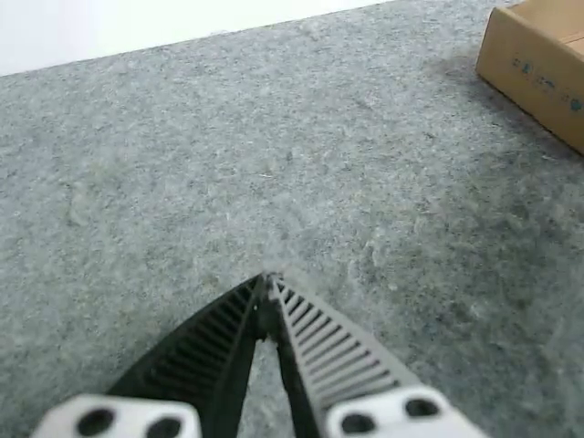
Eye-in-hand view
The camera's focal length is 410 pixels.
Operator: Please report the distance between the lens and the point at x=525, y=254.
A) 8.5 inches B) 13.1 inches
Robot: A)
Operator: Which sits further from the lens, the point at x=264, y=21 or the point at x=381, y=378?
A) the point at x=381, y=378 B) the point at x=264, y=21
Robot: B)
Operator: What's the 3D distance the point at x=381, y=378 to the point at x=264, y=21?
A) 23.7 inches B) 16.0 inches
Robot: B)
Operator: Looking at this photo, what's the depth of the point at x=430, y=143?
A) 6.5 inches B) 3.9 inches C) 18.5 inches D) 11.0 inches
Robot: D)
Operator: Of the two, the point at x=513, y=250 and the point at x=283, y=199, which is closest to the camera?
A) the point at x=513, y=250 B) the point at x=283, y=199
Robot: A)
